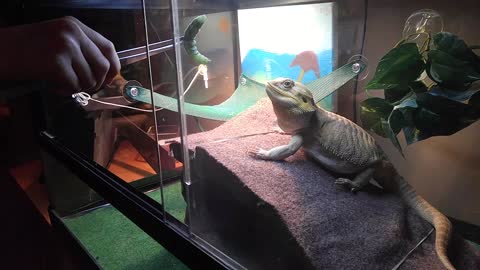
Which sits closer to the camera, the suction cup @ x=422, y=25 or the green mesh hammock, in this frame? Use a full sentence. -> Of the suction cup @ x=422, y=25 and the green mesh hammock, the lower depth value goes to the suction cup.
distance camera the metal tweezers
Round it. Use a full sentence. -> The distance from the camera to the metal tweezers is 77 cm.
How big is the depth gap between the point at x=234, y=13 and the plastic green leaf @ x=398, y=67? Round it. Use a full sentence. -> Relative to the plastic green leaf @ x=398, y=67, the point at x=234, y=13 is further back by 19 cm.
Does the point at x=275, y=62 appear closer to the camera than the point at x=445, y=73 in this picture? True or false? -> False
Find the real distance, not the image one, between the suction cup @ x=422, y=25 and the metal tweezers @ x=143, y=51. Round it. Use a full sentence. -> Going straight from the suction cup @ x=422, y=25 to the metal tweezers @ x=143, y=51 covers 43 cm.
Is the point at x=4, y=80 less than 100 cm away from where the picture was taken? True or false? -> True
How far would I have to move to get from the plastic green leaf @ x=398, y=67 to the green mesh hammock @ x=244, y=95 in a straight line? Round it. Use a full sentence. -> The segment joining the plastic green leaf @ x=398, y=67 and the green mesh hammock @ x=244, y=95 has a length of 34 cm.
